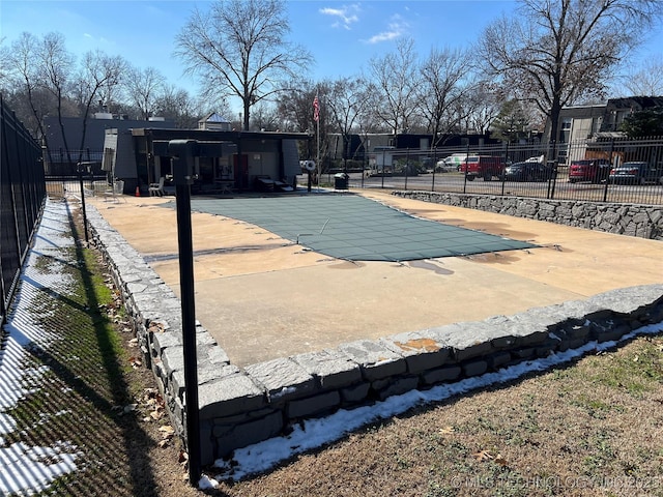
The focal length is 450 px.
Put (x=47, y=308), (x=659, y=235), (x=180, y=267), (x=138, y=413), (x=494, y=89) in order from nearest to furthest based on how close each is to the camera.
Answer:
(x=180, y=267) < (x=138, y=413) < (x=47, y=308) < (x=659, y=235) < (x=494, y=89)

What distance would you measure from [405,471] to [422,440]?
0.34 meters

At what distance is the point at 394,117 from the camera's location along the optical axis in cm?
5372

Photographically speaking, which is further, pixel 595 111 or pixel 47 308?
pixel 595 111

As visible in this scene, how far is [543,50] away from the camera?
32219 mm

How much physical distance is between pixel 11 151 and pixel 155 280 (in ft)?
10.4

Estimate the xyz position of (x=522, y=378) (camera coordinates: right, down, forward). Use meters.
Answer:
(1.65, 1.12, 3.93)

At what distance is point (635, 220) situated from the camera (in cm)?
1114

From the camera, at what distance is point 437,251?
27.5ft

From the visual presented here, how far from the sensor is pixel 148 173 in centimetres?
2000

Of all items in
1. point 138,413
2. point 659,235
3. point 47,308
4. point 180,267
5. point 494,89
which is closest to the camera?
point 180,267

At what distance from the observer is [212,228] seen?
11.1m

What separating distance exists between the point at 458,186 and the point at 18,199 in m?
16.0

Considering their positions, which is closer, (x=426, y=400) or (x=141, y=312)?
(x=426, y=400)

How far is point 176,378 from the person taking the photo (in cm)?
304

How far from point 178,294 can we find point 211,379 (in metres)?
2.67

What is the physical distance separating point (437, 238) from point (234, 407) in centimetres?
746

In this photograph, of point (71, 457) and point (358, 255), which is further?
point (358, 255)

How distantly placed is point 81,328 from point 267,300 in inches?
79.3

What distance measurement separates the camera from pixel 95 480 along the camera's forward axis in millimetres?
2619

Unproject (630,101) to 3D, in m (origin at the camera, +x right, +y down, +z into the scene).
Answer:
(22.14, -10.86, 33.62)

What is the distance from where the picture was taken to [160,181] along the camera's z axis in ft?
65.5

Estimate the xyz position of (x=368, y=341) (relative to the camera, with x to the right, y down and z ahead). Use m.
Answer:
(0.31, 0.78, 3.83)
